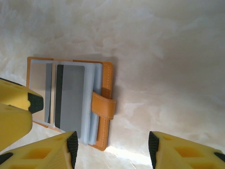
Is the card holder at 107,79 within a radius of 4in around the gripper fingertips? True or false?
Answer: True
